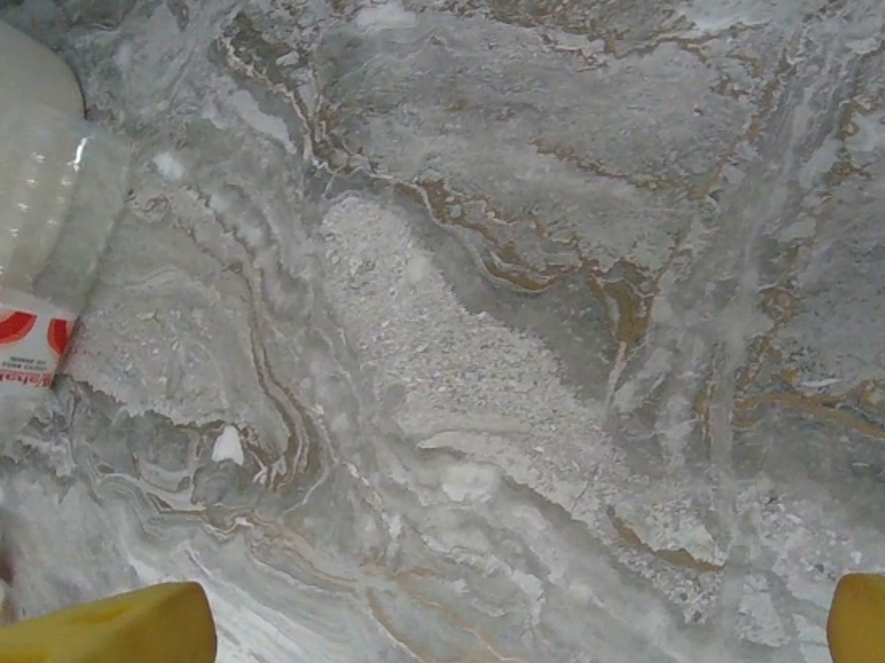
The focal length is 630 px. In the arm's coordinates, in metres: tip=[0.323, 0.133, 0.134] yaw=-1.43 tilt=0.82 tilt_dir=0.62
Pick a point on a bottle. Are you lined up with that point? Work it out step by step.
Bottle: at (61, 164)
Spot straight below the gripper: (690, 570)
Error right in the picture ≈ -0.324 m
Error up in the picture ≈ 0.222 m
Picture right, in the arm's axes = (cos(yaw), sin(yaw)) = (cos(-1.43), sin(-1.43)) = (0.140, -0.990)
Picture up, in the arm's axes = (-sin(yaw), cos(yaw)) = (0.990, 0.140)
Move = error right · picture right + error up · picture up = -0.324 · (0.140, -0.990) + 0.222 · (0.990, 0.140) = (0.174, 0.352) m
Goal = tip + move = (0.323, 0.133) + (0.174, 0.352) = (0.497, 0.485) m
Length of the move = √(0.174² + 0.352²) = 0.393 m
Lined up (within 0.02 m)? 0.393 ≥ 0.02, so no
